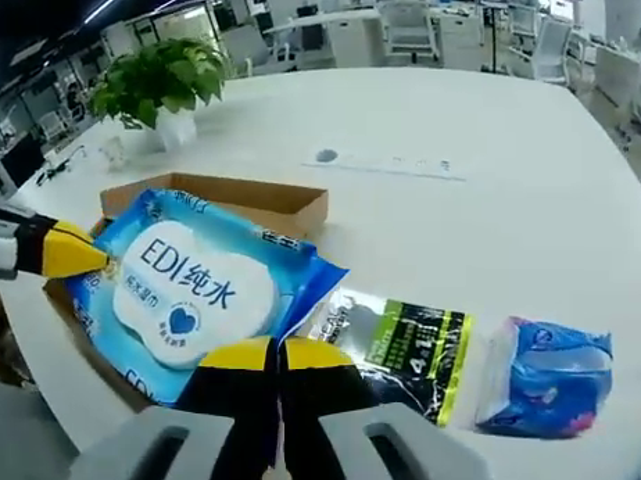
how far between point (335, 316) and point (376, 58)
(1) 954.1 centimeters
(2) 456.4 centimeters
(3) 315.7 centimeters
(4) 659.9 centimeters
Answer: (3) 315.7 centimeters
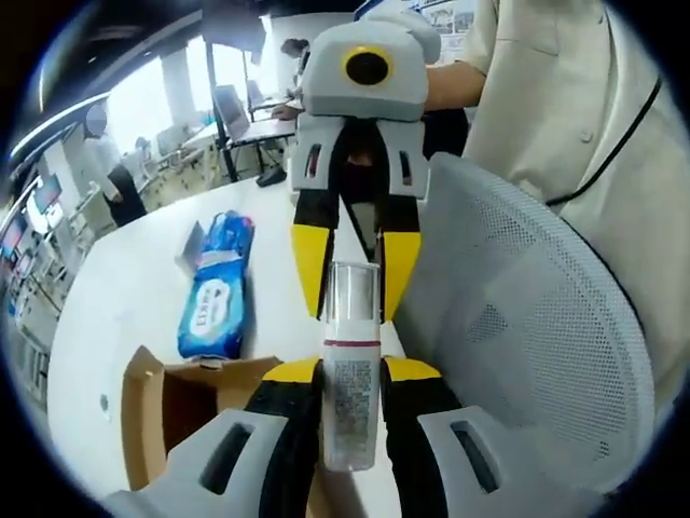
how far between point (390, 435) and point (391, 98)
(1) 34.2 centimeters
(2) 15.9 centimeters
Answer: (2) 15.9 centimeters
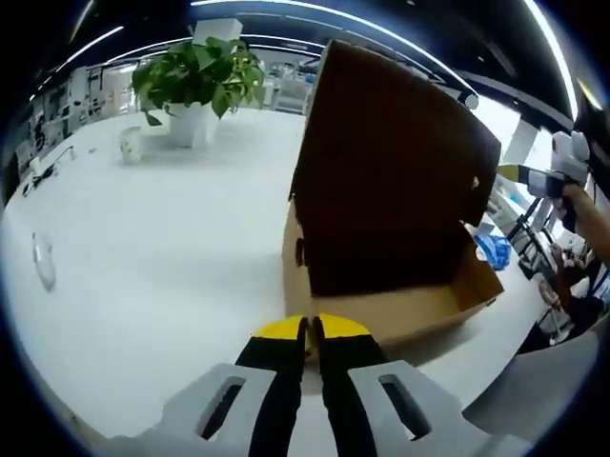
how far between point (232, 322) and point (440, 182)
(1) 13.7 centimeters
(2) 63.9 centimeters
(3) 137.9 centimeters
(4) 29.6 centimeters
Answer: (4) 29.6 centimeters
